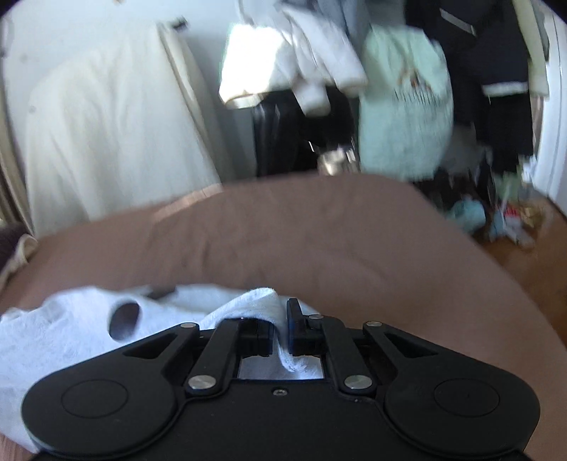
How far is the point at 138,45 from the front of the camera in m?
0.536

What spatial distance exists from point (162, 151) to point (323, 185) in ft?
1.803

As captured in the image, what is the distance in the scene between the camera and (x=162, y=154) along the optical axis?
28.18 inches

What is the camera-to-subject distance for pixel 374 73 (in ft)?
2.062

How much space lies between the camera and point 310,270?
0.305 meters

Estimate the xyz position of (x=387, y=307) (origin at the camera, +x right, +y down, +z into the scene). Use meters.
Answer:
(0.111, 0.061, 0.251)

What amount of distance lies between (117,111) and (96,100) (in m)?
0.093

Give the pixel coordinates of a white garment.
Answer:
(53, 337)

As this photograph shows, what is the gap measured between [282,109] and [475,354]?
0.805 metres

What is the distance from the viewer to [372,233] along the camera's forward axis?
331 millimetres

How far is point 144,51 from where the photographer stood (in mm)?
552

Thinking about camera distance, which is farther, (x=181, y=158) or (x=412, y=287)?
(x=181, y=158)

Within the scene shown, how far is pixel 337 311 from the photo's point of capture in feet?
0.850

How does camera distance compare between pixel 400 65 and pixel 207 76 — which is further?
pixel 207 76

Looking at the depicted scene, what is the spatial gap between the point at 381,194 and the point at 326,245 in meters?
0.145

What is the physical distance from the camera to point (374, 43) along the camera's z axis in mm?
571

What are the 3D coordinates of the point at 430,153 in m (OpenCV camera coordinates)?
(0.527, -0.330, 0.771)

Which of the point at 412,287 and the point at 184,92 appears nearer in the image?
the point at 412,287
